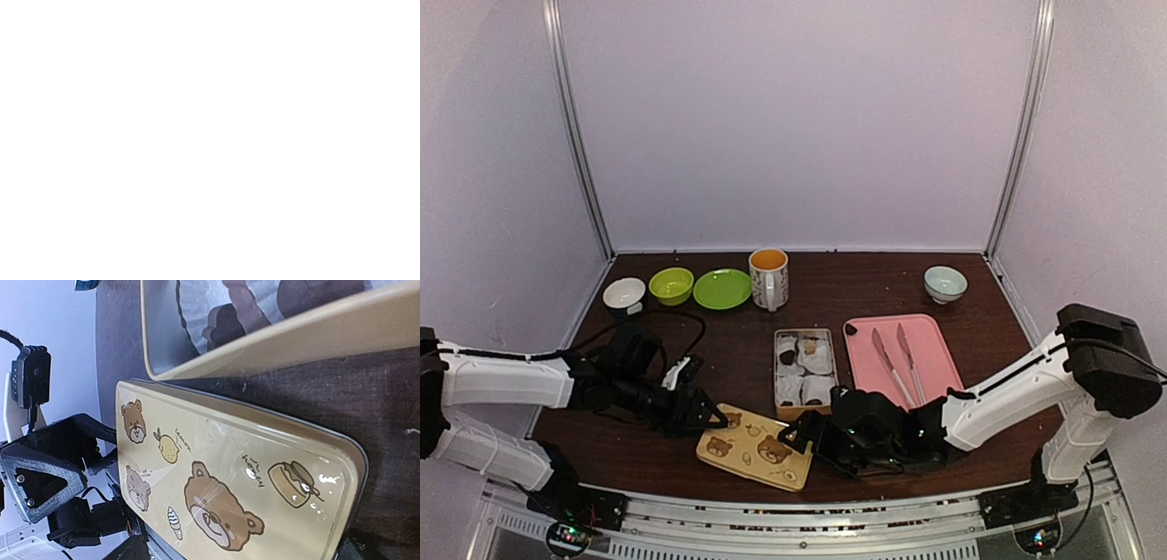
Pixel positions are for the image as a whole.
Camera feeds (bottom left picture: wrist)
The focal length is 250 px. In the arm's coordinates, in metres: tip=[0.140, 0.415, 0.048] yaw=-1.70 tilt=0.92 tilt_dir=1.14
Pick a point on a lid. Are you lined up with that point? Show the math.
Lid: pixel (234, 478)
Where the gripper would land if lowered straight down: (270, 535)
Gap right in the image ≈ -0.020 m
Gap up in the image ≈ 0.024 m
Image right, in the arm's axes = (cos(yaw), sin(yaw)) = (cos(-1.70), sin(-1.70)) = (-0.129, -0.992)
Image up, in the arm's axes = (-sin(yaw), cos(yaw)) = (0.992, -0.129)
Move = gap right * image right + gap up * image up = -0.020 * (-0.129, -0.992) + 0.024 * (0.992, -0.129) = (0.026, 0.017) m
New position = tip + move = (0.140, 0.415) + (0.026, 0.017) = (0.166, 0.432) m
Distance to move = sqrt(0.026^2 + 0.017^2) = 0.031 m
Lined up (within 0.02 m)? 0.031 >= 0.02, so no
